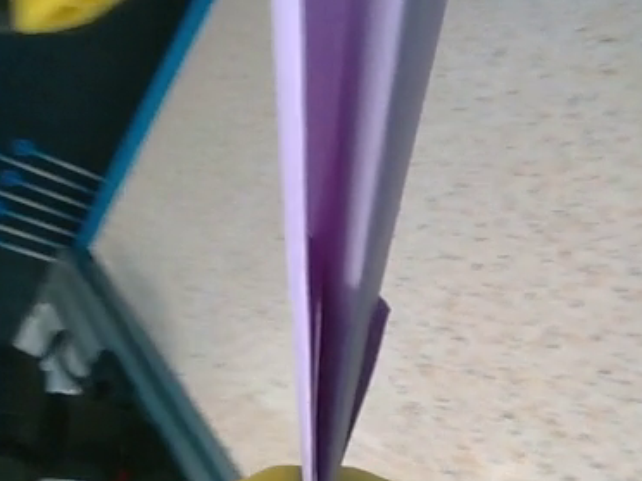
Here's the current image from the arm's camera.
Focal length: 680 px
Estimate the real-world distance between the spot at (560, 466) and the spot at (118, 324).
Around 17.1 inches
Which is nearer to the camera, would you say: the spot at (9, 249) or the spot at (560, 466)?
The spot at (560, 466)
Of the spot at (9, 404) and the spot at (252, 150), which has the smaller depth?
The spot at (9, 404)
Which is nearer in depth, the spot at (566, 14) or the spot at (118, 324)?
The spot at (566, 14)
What's the depth to the spot at (30, 149)?
Around 28.4 inches
The spot at (30, 149) from the spot at (9, 249), distance?
Around 4.6 inches
